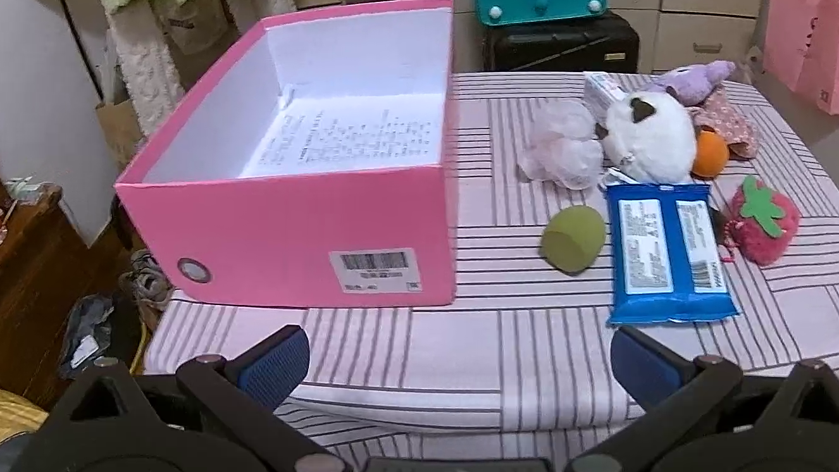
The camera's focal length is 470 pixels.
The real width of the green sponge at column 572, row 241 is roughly 40 mm.
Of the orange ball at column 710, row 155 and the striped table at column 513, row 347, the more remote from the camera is the orange ball.
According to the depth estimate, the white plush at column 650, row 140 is 337 mm from the camera.
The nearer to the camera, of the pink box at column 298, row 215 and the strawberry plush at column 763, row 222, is the pink box.
